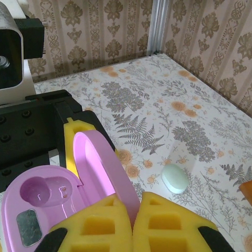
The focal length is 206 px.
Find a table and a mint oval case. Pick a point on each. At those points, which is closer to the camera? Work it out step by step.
Table: pixel (170, 94), depth: about 62.3 cm
Mint oval case: pixel (174, 178), depth: about 39.7 cm
Compare the depths: 39.7 < 62.3
Answer: mint oval case
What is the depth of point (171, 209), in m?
0.073
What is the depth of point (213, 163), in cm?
45.7
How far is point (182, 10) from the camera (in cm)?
68.6
